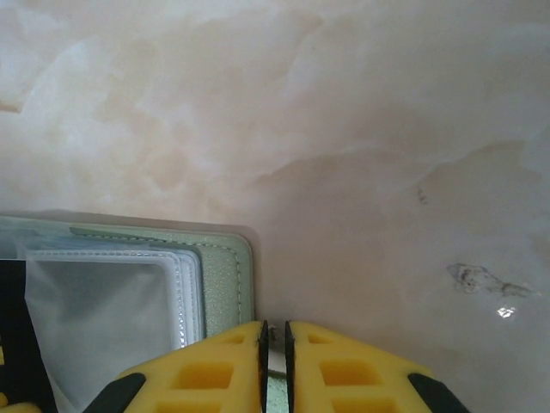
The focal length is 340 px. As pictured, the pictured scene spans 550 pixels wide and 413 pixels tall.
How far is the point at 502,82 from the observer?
6.6cm

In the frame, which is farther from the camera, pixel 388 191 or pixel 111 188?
pixel 111 188

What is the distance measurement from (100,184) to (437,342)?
10.2 cm

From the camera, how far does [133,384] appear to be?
61mm

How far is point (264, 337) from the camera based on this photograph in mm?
89

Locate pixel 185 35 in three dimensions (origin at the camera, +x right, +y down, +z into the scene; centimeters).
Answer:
(-2.2, -4.3, 8.3)

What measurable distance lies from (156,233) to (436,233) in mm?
74

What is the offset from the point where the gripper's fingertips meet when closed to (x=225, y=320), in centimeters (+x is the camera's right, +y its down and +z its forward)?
(-1.4, -0.5, 0.1)

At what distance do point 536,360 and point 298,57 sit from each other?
8.7 cm

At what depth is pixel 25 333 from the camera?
0.352 feet

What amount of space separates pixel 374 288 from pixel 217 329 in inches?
1.75

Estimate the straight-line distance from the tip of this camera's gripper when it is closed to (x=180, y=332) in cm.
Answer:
2.8

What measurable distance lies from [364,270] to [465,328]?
27mm

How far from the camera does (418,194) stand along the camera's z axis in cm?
7.5

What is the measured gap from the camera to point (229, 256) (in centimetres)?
9.1

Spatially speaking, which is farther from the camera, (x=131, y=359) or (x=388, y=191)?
(x=131, y=359)

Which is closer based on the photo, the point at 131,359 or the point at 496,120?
the point at 496,120

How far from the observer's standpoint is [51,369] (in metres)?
0.109

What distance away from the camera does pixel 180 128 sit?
8.9cm

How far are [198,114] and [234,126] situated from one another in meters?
0.010

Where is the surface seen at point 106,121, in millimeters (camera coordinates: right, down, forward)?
(-48, -25, 95)

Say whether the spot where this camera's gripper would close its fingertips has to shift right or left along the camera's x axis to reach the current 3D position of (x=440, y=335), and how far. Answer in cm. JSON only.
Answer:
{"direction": "right", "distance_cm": 3.9}

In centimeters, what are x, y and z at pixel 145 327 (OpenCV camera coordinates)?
(-3.8, 3.4, 9.9)

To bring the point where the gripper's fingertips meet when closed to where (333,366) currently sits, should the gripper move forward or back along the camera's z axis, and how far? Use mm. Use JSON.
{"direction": "back", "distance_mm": 22}

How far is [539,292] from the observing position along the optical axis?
73 millimetres
